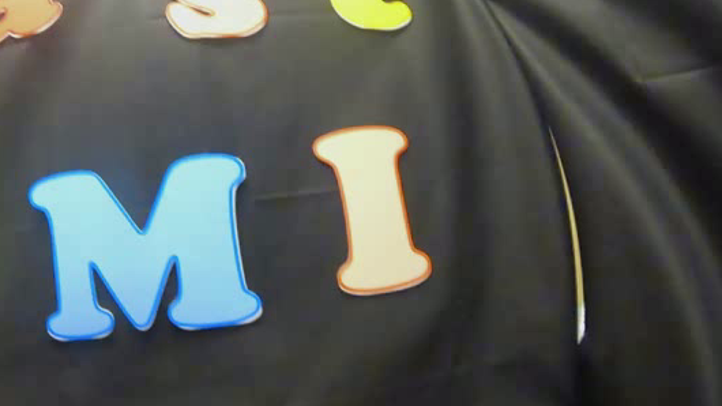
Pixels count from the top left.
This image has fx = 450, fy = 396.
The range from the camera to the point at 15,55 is 56.1cm.
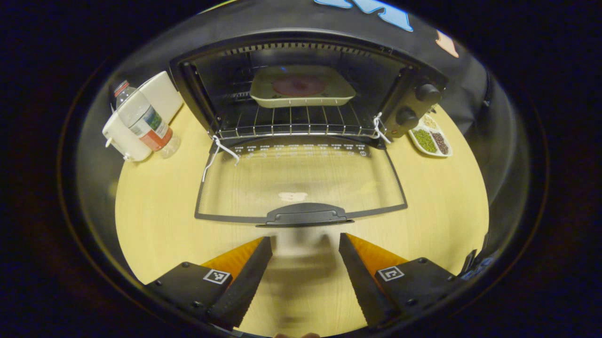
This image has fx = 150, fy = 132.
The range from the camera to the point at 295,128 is 19.3cm.
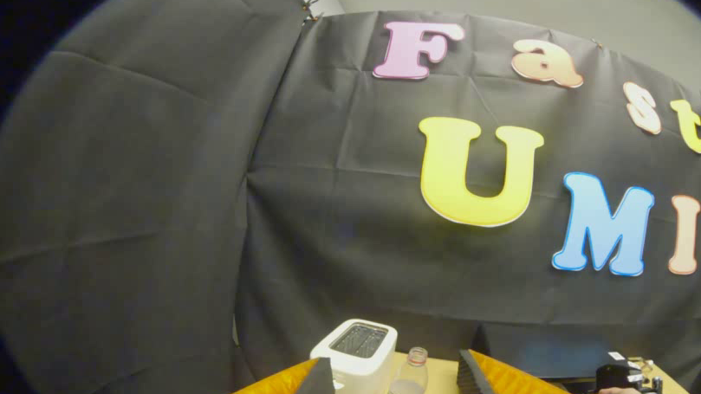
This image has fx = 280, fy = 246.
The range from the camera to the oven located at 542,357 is 35.4cm.
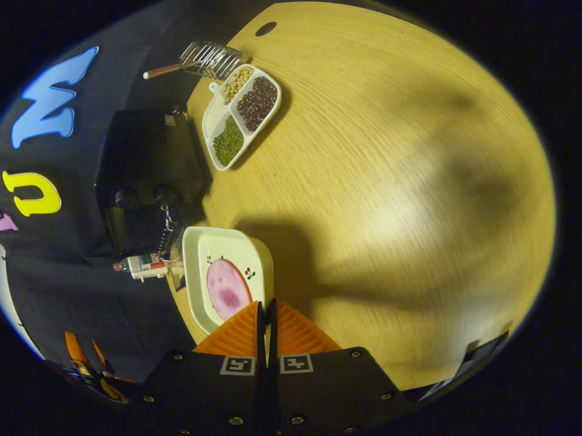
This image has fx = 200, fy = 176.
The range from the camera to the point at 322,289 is 17.9cm.
